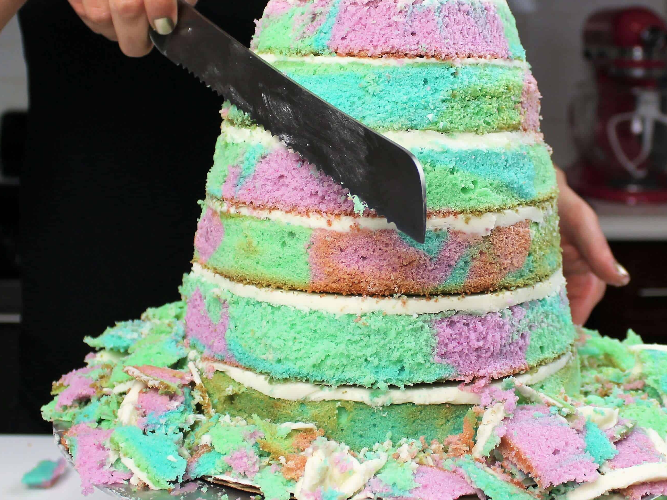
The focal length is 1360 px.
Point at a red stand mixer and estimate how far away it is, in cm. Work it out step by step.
Location: (631, 112)
Endpoints: (628, 8), (633, 204)
Size in the image = sqrt((633 - 628)^2 + (204 - 8)^2) = 196 px
Real size: about 30.0 cm
Distance from the camera = focal length * real size / size in the image = 1360 * 30.0 / 196 = 208.2 cm
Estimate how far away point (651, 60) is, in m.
2.04
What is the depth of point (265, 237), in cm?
76.3
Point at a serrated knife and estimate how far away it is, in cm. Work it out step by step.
Location: (301, 119)
Endpoints: (148, 28), (426, 212)
Size in the image = sqrt((426 - 148)^2 + (212 - 28)^2) = 333 px
Real size: about 17.4 cm
Distance from the camera = focal length * real size / size in the image = 1360 * 17.4 / 333 = 71.1 cm
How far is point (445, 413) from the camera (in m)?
0.76
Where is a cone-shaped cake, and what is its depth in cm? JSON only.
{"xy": [377, 304], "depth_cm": 74.6}
